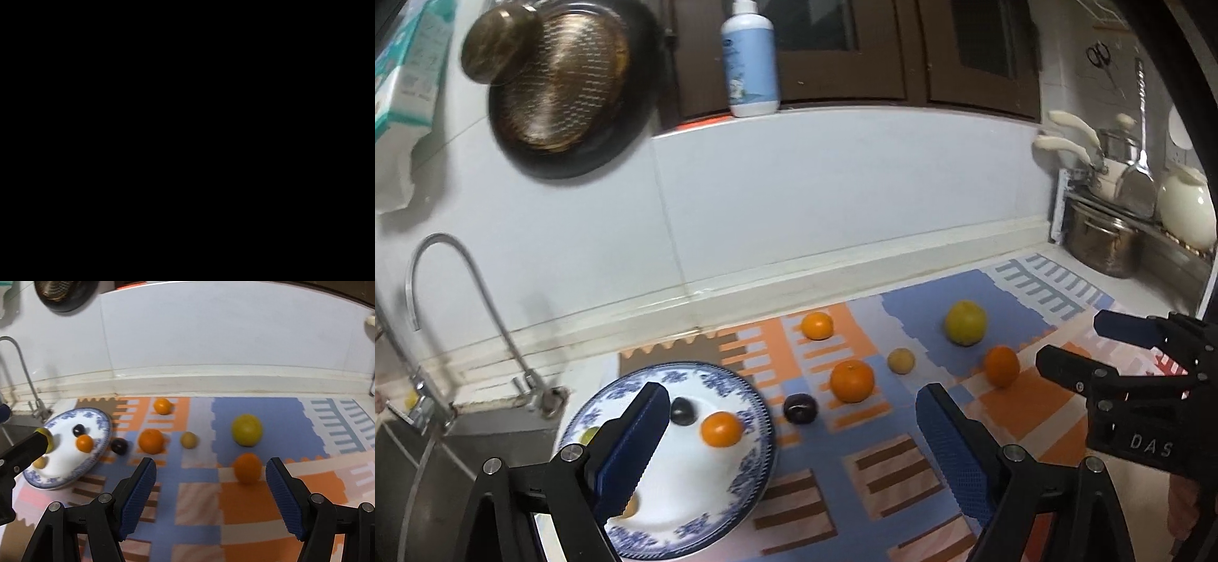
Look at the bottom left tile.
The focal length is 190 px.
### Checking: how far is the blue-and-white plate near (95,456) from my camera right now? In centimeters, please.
roughly 25.4 cm

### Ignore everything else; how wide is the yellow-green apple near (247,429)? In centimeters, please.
roughly 4.8 cm

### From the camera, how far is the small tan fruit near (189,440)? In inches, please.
roughly 11.1 in

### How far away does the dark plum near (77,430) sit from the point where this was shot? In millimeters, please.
roughly 290 mm

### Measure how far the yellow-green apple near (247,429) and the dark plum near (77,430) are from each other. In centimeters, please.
roughly 30.1 cm

